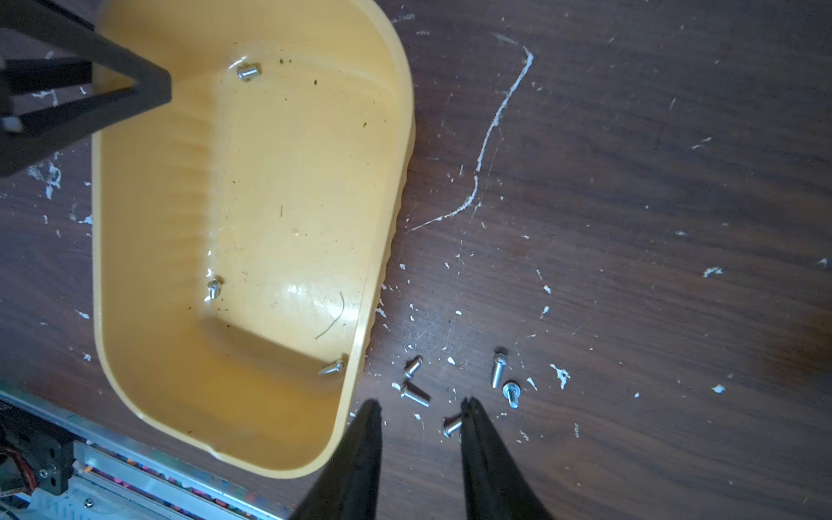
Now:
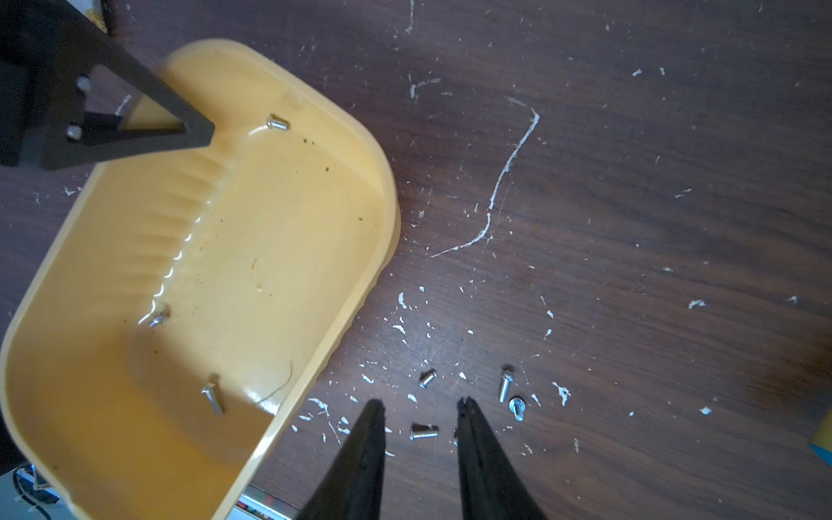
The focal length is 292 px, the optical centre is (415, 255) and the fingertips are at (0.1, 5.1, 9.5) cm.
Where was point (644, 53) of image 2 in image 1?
out of view
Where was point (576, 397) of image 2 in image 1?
[576, 379]
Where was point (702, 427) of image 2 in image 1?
[714, 407]
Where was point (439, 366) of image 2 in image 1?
[425, 351]
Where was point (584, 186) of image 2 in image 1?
[586, 140]
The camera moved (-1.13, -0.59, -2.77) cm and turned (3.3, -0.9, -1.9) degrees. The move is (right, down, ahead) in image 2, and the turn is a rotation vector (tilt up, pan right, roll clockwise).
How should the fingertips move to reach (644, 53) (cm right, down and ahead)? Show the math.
Match in image 1: out of view, so can't triangulate
Depth by eye ≈ 18.6 cm
Right of the camera ≈ 14.6 cm
Down from the camera ≈ -12.1 cm
Offset = (right, down, depth) − fingertips = (14.6, -12.1, 18.6) − (0.1, 5.1, 9.5) = (14.5, -17.2, 9.1) cm
Is that point where the fingertips would close? no
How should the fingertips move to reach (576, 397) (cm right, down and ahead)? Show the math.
Match in image 1: (576, 379)
Lens distortion: small
Without the rotation = (576, 379) rotated by (-3.3, 0.9, 1.9) degrees = (582, 406)
Shift in y = 406 − 397 = 9 px, too small to triangulate
Depth by eye ≈ 22.0 cm
Right of the camera ≈ 12.2 cm
Down from the camera ≈ 10.0 cm
Offset = (right, down, depth) − fingertips = (12.2, 10.0, 22.0) − (0.1, 5.1, 9.5) = (12.1, 4.9, 12.5) cm
Is that point where the fingertips would close? no
